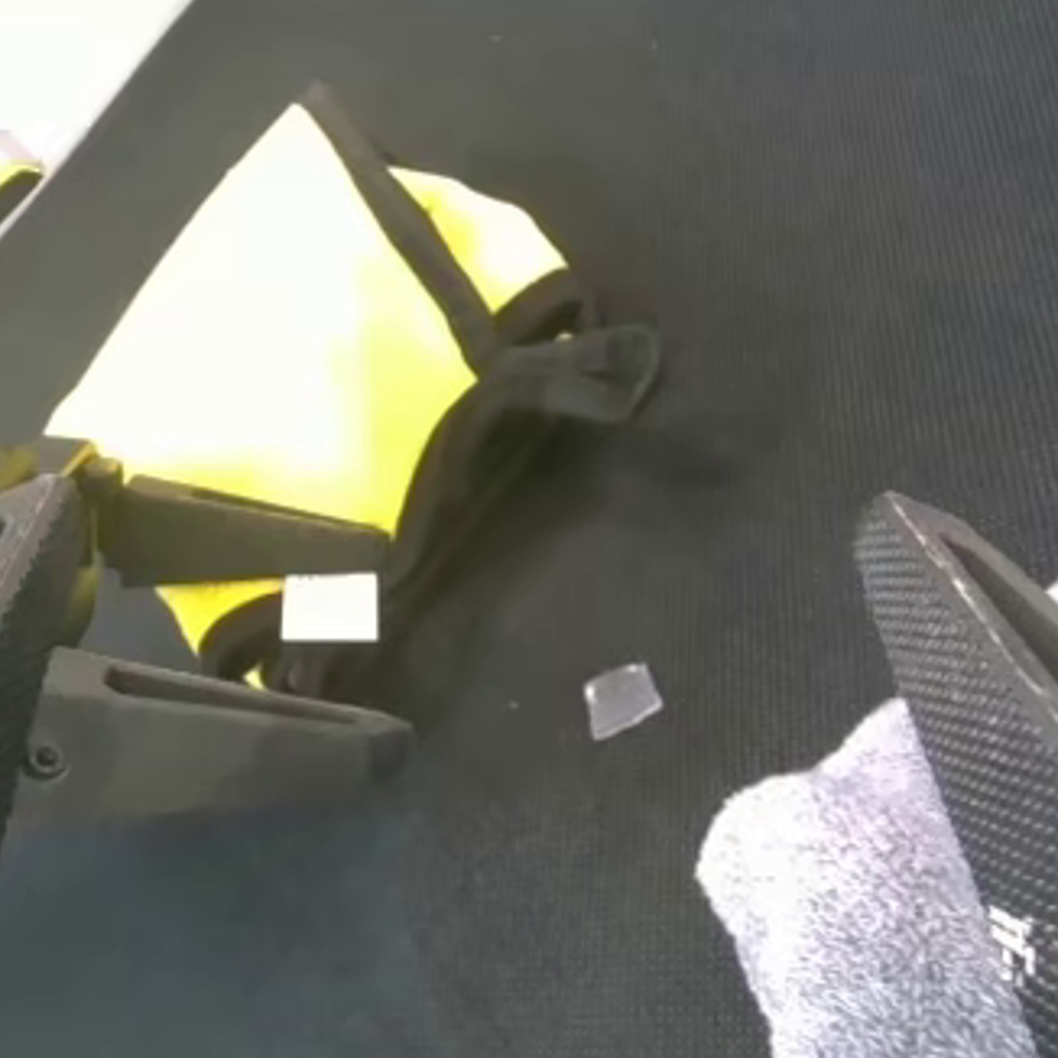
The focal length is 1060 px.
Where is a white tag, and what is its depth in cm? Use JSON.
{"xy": [326, 602], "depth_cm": 27.6}
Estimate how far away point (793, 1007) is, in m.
0.165
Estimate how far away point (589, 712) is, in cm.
23.7
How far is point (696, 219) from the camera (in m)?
0.291
